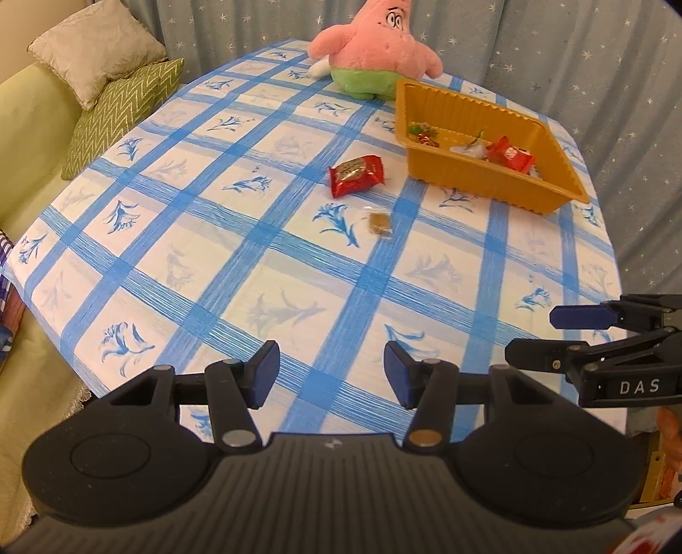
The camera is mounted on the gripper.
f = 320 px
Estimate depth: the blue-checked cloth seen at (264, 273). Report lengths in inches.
Looks like 11.6 inches.
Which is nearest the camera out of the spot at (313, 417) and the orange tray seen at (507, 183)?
The spot at (313, 417), I think.
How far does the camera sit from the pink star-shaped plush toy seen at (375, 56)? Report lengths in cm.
The depth is 41.4 centimeters.
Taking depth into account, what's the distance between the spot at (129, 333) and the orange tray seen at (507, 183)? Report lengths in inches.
Straight line: 17.5 inches.
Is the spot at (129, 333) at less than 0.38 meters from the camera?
Yes
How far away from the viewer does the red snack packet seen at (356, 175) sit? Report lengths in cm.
Somewhere near 34.3 centimeters.
